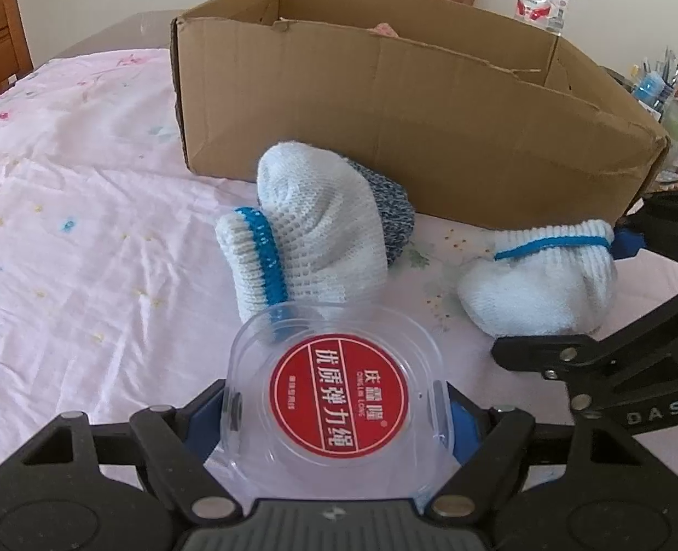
1. Which is nearest the camera out of the surface at 197,325 and the surface at 394,424?
Measured from the camera, the closer of the surface at 197,325 and the surface at 394,424 is the surface at 394,424.
2. Taking the surface at 195,330 as the reference, how far behind it is the surface at 184,161 in depth? [millimeters]
Depth-wise, the surface at 184,161 exceeds the surface at 195,330 by 85 mm.
3. Which is the far one, the surface at 461,20 or the surface at 482,101?
Between the surface at 461,20 and the surface at 482,101, the greater distance from the camera belongs to the surface at 461,20.
4. Less than 300 mm from the camera: is that where the surface at 438,336 is?
yes
5. Distance of the surface at 195,330 relative to the surface at 197,325? [millimeters]
The distance from the surface at 197,325 to the surface at 195,330 is 3 mm.
